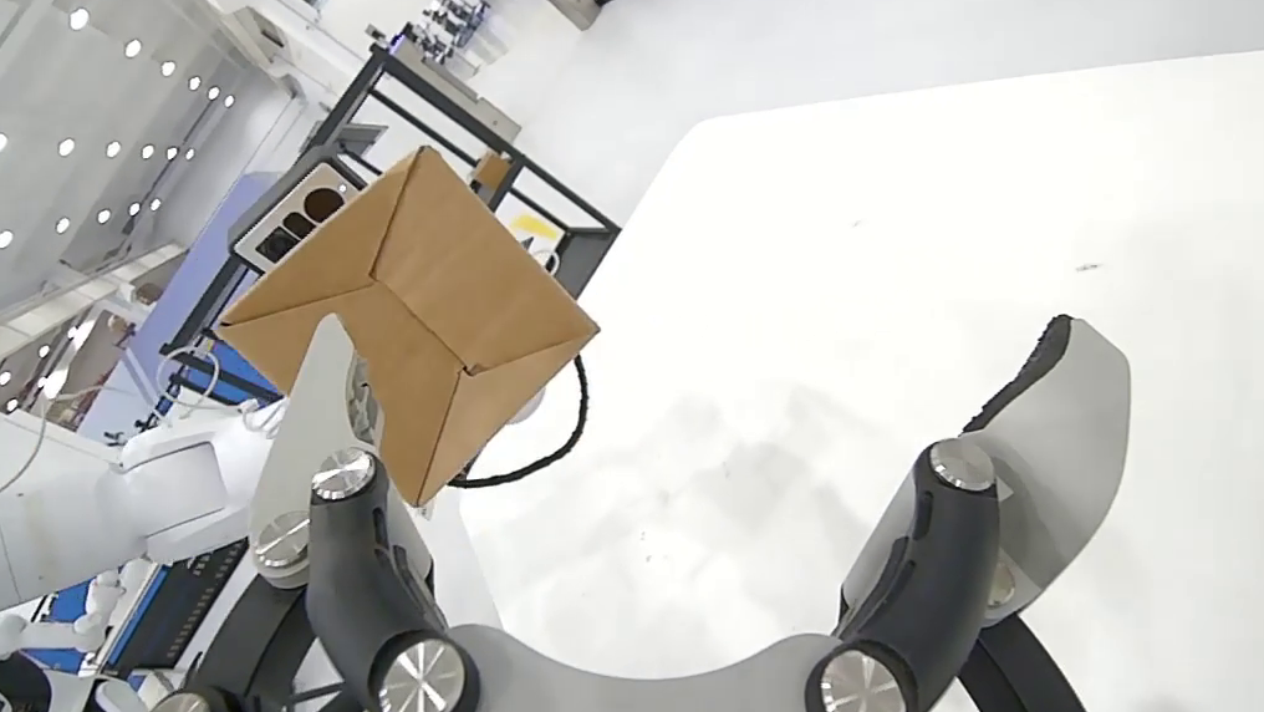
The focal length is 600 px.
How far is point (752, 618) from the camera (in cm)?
37.1
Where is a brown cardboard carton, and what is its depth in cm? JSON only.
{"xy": [460, 325], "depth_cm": 18.8}
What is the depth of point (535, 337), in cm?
19.4
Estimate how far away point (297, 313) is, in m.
0.175
